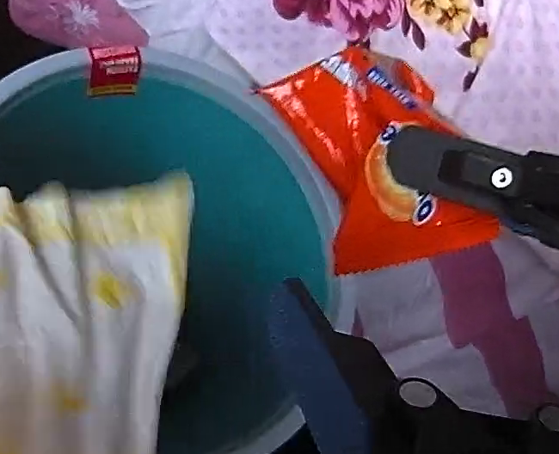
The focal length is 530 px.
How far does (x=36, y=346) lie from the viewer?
0.15m

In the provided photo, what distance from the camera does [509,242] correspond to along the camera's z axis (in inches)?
14.46

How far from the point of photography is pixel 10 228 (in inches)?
6.17

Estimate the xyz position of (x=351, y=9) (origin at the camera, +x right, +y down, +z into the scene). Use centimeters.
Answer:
(5.5, -14.2, 33.6)

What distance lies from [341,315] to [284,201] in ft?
0.28

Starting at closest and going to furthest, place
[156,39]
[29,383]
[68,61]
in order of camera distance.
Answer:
[29,383]
[68,61]
[156,39]

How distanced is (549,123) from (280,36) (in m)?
0.20

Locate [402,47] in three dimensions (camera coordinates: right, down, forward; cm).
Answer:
(8.5, -10.9, 32.2)

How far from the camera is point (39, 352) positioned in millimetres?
152

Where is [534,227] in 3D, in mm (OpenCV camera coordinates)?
(74, 3, 139)

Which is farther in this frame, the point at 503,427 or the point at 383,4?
the point at 383,4

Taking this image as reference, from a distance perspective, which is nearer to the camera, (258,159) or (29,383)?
(29,383)

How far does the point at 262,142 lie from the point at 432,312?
0.21 meters

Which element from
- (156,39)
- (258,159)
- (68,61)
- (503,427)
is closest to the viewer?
(503,427)

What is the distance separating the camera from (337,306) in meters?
0.30

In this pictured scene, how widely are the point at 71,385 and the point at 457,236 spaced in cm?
13.2

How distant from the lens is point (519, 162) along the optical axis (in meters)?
0.14

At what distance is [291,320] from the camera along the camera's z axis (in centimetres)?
11.2

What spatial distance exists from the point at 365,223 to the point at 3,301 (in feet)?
0.38

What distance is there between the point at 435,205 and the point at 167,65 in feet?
0.63

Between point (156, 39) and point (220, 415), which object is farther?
point (156, 39)

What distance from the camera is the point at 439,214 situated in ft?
0.54

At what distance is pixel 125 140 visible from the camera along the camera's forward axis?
339mm
